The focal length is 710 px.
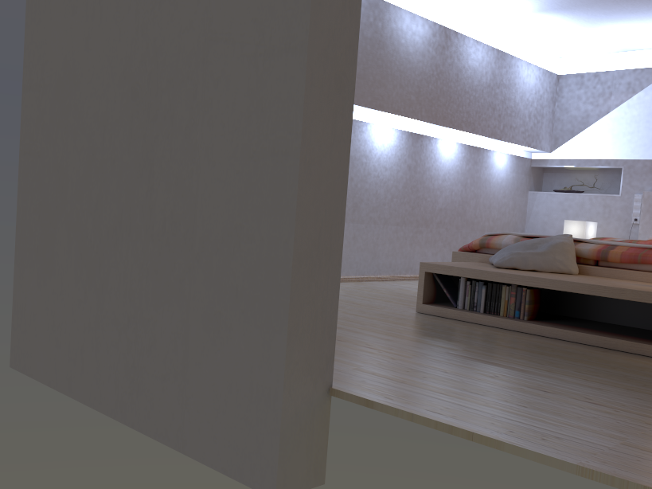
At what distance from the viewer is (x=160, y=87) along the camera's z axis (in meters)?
2.63

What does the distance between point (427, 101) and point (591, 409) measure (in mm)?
4115

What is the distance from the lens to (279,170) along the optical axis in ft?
7.09

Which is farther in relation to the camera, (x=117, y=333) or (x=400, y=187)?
(x=400, y=187)

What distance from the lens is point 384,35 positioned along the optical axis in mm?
5491

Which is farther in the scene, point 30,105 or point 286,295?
point 30,105

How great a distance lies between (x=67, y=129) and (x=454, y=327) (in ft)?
7.00

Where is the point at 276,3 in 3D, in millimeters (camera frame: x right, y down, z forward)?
(-150, -737, 2186)

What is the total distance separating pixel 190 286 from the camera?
2.48m

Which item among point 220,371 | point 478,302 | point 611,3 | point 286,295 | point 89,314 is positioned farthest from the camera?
point 611,3

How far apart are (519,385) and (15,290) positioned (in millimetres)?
2454

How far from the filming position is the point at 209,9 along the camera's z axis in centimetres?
243

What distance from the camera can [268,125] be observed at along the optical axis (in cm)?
220

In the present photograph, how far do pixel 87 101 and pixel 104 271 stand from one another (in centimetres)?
73

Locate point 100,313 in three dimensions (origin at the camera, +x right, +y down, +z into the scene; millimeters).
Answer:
(-922, 283, 2921)

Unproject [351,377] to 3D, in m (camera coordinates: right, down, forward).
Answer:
(0.09, 0.46, 2.44)

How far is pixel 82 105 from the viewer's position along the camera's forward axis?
306cm

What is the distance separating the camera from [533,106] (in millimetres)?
7207

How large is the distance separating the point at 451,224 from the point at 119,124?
4.41 metres

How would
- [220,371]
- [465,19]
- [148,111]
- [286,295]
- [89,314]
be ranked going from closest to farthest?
1. [286,295]
2. [220,371]
3. [148,111]
4. [89,314]
5. [465,19]

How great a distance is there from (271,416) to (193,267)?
2.02 feet

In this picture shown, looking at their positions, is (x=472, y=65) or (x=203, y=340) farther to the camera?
(x=472, y=65)

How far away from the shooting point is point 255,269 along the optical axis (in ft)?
7.33
